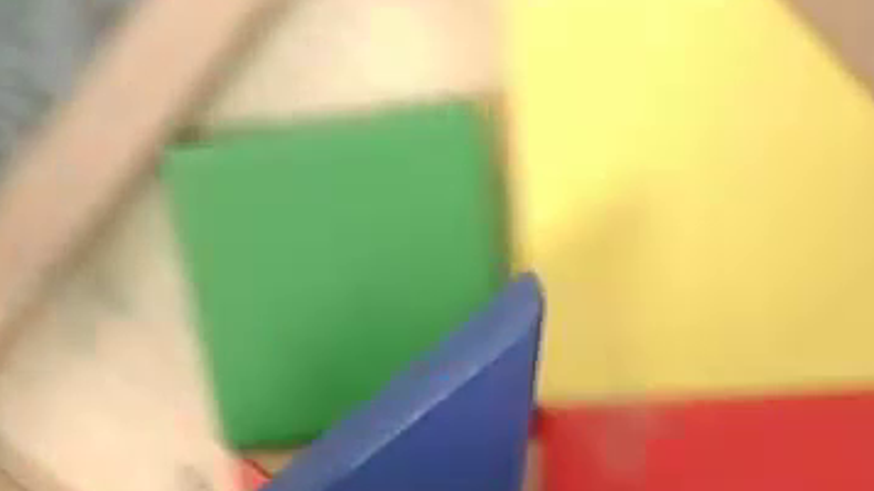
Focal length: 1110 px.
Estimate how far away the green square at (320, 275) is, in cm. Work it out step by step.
Real size ≈ 3.8 cm
Edge pixels: (190, 303), (507, 236)
Size in the image = sqrt((507 - 190)^2 + (303 - 236)^2) = 324 px
Distance = focal length * real size / size in the image = 1110 * 3.8 / 324 = 13.0 cm
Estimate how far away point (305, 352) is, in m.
0.132
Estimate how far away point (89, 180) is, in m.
0.131
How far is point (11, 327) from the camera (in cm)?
13.9
